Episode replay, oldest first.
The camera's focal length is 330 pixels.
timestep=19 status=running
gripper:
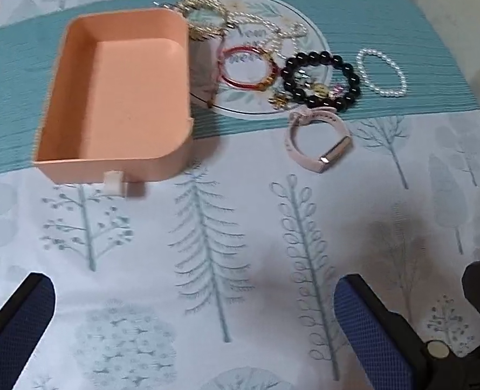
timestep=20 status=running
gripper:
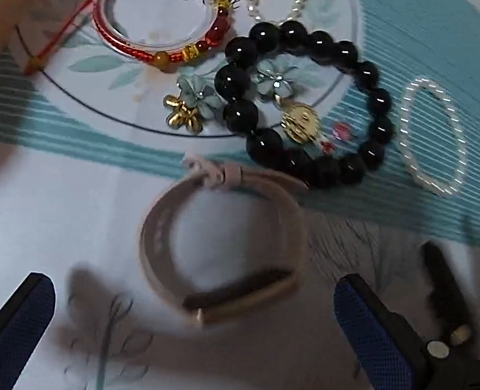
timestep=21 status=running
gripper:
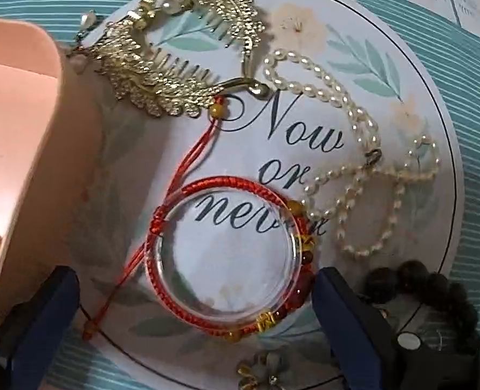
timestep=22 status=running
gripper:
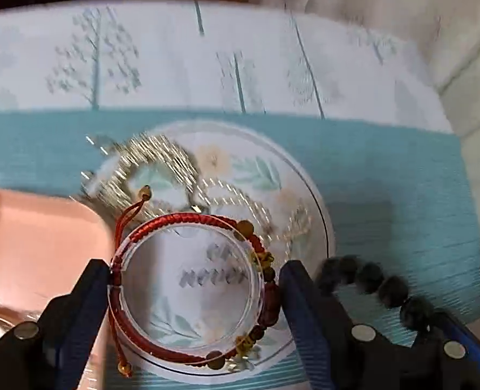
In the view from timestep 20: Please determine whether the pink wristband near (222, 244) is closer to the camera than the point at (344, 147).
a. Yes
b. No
a.
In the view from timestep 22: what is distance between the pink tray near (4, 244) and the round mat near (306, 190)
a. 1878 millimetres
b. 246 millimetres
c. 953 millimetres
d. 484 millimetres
b.
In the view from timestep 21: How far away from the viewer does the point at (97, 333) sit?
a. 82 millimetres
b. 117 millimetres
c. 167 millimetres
b.
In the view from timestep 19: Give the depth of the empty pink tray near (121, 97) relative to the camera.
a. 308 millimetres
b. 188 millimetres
a.
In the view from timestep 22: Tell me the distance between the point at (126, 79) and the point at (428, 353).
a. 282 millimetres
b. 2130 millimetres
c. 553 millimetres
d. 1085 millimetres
a.
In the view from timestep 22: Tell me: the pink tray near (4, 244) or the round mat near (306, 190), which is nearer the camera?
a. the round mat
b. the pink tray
b.
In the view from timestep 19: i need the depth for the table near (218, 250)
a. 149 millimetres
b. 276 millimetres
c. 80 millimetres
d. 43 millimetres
b.
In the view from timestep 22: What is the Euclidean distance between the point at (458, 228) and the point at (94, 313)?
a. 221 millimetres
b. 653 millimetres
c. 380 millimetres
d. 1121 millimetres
c.
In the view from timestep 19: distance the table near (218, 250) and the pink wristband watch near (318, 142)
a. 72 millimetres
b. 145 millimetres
b.
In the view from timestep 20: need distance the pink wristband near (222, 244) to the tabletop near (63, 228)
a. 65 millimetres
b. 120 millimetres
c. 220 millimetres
a.
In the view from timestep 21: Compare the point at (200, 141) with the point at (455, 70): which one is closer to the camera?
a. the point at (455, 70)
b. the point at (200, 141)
b.
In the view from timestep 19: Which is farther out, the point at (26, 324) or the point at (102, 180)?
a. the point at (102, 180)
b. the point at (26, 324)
a.
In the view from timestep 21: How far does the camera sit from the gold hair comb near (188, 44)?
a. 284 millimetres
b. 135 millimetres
b.
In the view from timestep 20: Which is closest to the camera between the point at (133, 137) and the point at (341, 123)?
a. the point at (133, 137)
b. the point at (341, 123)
a.
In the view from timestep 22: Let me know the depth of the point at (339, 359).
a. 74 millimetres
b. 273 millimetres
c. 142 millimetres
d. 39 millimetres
a.
